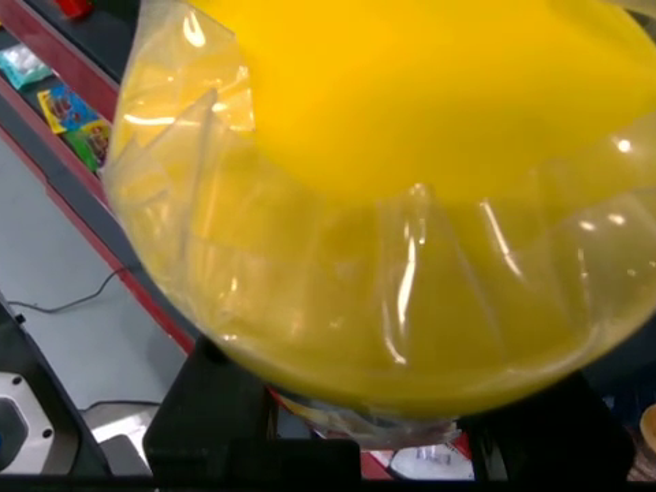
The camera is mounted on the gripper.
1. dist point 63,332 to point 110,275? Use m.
Best guess: 0.19 meters.
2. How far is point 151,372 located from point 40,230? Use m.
Best guess: 0.57 meters.
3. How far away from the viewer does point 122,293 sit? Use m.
About 1.27 meters.
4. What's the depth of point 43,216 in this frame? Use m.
It's about 1.36 meters away.
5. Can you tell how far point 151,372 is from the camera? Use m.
Its depth is about 1.19 meters.
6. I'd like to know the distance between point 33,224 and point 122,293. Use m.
They're about 0.37 meters apart.
